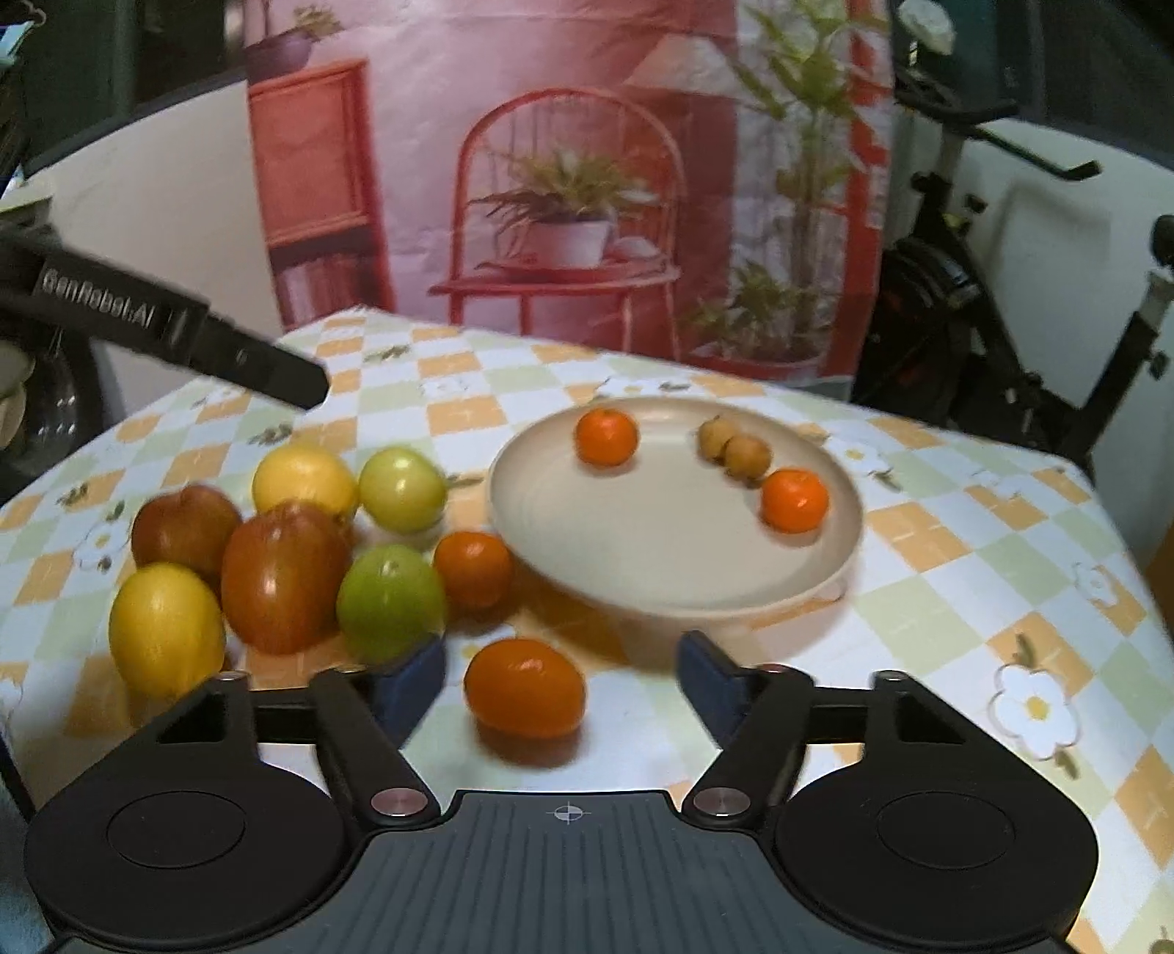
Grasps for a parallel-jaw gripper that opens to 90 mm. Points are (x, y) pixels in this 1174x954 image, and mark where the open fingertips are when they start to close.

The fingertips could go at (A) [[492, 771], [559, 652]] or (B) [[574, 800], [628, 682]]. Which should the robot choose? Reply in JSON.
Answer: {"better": "A", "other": "slips"}

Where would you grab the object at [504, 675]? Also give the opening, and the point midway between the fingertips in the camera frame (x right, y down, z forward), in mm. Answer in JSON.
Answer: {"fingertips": [[453, 667], [616, 746]], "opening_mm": 70, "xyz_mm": [-12, 69, 190]}

